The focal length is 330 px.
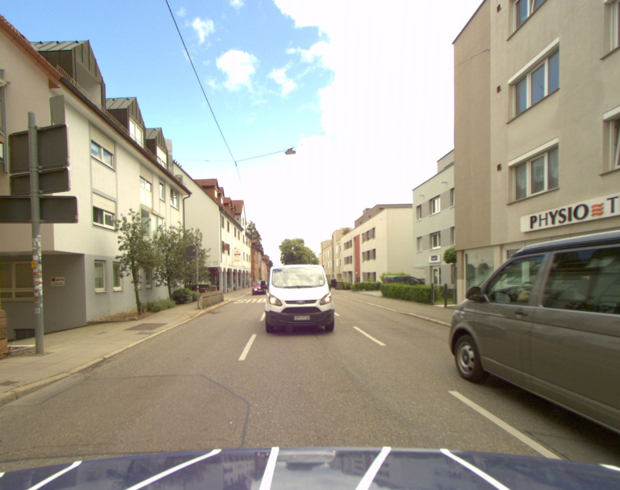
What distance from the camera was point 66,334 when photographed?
36.1 feet

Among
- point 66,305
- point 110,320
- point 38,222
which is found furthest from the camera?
point 110,320

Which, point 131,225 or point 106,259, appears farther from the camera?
point 131,225

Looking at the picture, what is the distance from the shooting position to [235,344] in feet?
26.6

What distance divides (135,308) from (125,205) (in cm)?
528

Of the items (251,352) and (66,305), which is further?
(66,305)

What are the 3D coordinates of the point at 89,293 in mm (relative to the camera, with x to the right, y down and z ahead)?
(-9228, 1910, 12142)

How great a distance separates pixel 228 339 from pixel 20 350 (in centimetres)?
564

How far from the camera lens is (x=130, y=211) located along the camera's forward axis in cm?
1370

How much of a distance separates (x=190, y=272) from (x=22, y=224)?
13.7 m

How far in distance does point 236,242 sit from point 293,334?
1424 inches

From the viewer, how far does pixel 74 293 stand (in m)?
11.8

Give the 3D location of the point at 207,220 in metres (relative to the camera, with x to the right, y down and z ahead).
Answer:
(-11.59, -2.49, 33.74)

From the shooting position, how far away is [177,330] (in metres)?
10.6

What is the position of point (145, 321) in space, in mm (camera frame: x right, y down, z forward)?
(-7191, 3164, 12737)

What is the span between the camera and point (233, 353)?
7.16 metres

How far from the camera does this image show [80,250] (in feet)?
38.9

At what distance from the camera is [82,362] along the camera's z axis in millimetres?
6319

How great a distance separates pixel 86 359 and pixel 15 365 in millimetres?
1294

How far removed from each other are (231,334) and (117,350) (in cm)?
330

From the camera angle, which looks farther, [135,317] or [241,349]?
[135,317]

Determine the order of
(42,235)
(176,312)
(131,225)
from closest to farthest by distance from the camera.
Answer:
(42,235) < (176,312) < (131,225)

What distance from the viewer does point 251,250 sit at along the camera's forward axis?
202 feet
